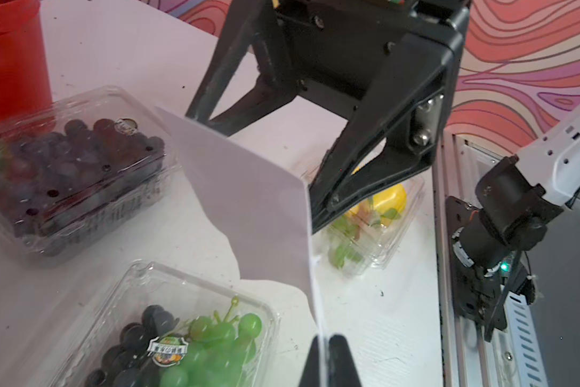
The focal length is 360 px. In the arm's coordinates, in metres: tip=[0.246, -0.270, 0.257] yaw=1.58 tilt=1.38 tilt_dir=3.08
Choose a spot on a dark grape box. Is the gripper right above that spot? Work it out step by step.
Dark grape box: at (63, 170)
Going straight down, the gripper lands: below the picture
Error right in the picture ≈ -0.178 m
Error up in the picture ≈ 0.192 m
Picture right, in the arm's axes = (cos(yaw), sin(yaw)) = (cos(1.58), sin(1.58)) = (-0.009, 1.000)
Picture up, in the arm's axes = (-sin(yaw), cos(yaw)) = (-1.000, -0.009)
Move = error right × picture right + error up × picture up = -0.178 × (-0.009, 1.000) + 0.192 × (-1.000, -0.009) = (-0.190, -0.180) m
Goal = tip + move = (0.246, -0.270) + (-0.190, -0.180) = (0.056, -0.450) m
Length of the move = √((-0.190)² + (-0.180)²) = 0.262 m
Lined up (within 0.02 m)? 0.262 ≥ 0.02, so no
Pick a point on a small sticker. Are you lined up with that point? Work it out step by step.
Small sticker: at (166, 348)
Going straight down, the gripper lands: below the picture
Error right in the picture ≈ -0.052 m
Error up in the picture ≈ 0.076 m
Picture right, in the arm's axes = (cos(yaw), sin(yaw)) = (cos(1.58), sin(1.58)) = (-0.009, 1.000)
Picture up, in the arm's axes = (-sin(yaw), cos(yaw)) = (-1.000, -0.009)
Move = error right × picture right + error up × picture up = -0.052 × (-0.009, 1.000) + 0.076 × (-1.000, -0.009) = (-0.076, -0.053) m
Goal = tip + move = (0.246, -0.270) + (-0.076, -0.053) = (0.170, -0.323) m
Length of the move = √((-0.076)² + (-0.053)²) = 0.093 m
Lined up (within 0.02 m)? 0.093 ≥ 0.02, so no
